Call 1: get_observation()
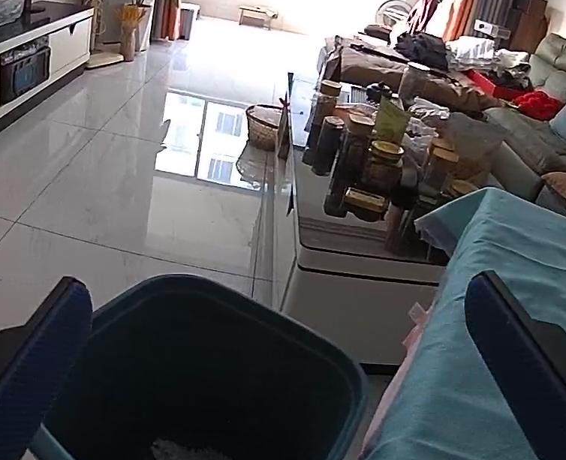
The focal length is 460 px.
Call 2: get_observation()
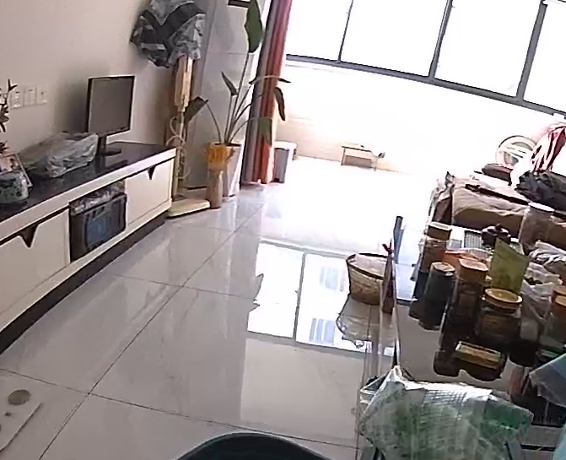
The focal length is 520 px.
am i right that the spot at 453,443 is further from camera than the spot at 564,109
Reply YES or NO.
NO
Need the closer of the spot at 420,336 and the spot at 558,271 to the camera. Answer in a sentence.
The spot at 420,336 is closer to the camera.
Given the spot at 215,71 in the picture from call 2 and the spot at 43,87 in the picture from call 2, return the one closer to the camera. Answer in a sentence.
The nearer one is the spot at 43,87 in the picture from call 2.
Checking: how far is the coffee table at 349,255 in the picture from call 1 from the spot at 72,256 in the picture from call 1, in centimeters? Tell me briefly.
Straight line: 83 cm.
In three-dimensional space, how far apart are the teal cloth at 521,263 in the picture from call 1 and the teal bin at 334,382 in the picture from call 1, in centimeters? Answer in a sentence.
I get 20 cm.
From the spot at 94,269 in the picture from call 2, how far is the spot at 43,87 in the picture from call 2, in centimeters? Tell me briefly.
About 84 cm.
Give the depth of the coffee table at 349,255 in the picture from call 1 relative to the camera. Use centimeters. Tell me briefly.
About 90 cm from the camera.
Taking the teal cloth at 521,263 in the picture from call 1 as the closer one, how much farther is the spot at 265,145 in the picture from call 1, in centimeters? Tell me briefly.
176 cm, approximately.
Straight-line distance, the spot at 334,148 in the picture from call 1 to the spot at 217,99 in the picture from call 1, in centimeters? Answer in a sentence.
That's roughly 157 cm.
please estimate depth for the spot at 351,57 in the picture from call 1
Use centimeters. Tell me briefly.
Somewhere near 228 cm.
